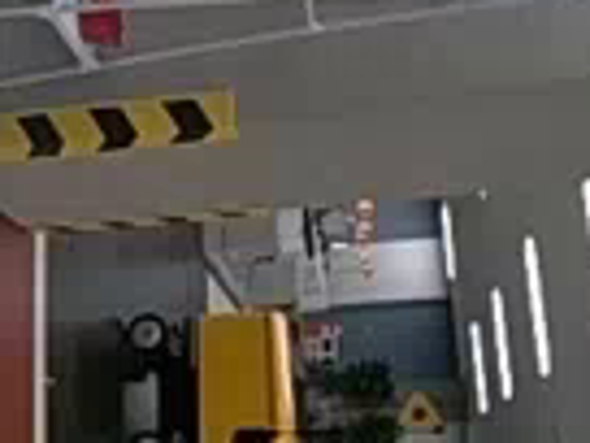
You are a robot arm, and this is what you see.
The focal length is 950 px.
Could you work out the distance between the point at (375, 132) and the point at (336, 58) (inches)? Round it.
~9 inches
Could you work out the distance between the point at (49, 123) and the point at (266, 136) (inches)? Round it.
~21 inches
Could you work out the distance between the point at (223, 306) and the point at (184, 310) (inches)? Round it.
~71 inches
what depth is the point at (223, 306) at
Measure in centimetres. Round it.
~777 centimetres
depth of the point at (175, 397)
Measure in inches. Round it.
~168 inches
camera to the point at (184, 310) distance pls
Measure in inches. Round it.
~235 inches
